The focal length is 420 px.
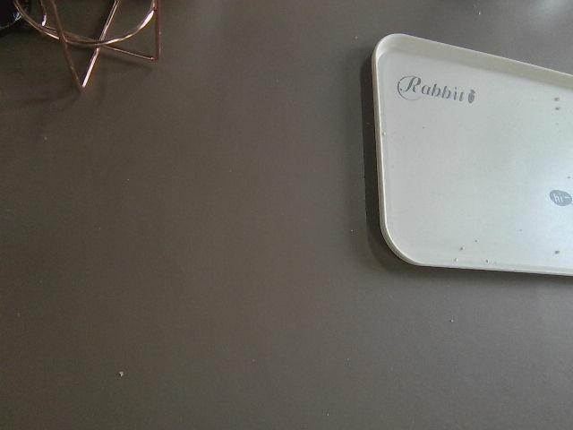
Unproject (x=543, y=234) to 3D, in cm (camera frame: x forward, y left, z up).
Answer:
(38.7, -24.0, -1.6)

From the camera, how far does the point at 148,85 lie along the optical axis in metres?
0.321

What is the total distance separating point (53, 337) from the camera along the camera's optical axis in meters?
0.256

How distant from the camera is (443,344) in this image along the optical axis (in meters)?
0.328

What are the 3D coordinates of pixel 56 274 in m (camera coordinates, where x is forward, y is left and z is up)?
(0.267, 0.148, -0.037)

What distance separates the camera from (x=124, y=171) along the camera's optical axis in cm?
29.7

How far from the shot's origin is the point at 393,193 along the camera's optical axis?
0.354m

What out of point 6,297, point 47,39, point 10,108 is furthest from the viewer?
point 47,39

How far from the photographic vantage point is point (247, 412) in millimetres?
275

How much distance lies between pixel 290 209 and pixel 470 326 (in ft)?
0.576

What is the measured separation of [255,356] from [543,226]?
0.967 ft

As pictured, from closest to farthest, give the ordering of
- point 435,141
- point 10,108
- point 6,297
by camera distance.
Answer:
point 6,297 → point 10,108 → point 435,141

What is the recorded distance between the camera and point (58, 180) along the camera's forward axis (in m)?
0.283

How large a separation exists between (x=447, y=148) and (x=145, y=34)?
0.278 meters

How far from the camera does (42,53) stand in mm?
305

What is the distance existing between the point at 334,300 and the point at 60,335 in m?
0.185

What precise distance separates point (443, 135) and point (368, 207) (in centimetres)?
11.2

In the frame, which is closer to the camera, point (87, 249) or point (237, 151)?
point (87, 249)

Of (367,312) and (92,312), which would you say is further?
(367,312)

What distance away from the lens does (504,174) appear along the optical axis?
0.395 metres

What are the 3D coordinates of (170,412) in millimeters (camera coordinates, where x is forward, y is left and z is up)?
(262, 73, -123)

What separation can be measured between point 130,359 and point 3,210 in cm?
12.7

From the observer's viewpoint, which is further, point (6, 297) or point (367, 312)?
point (367, 312)
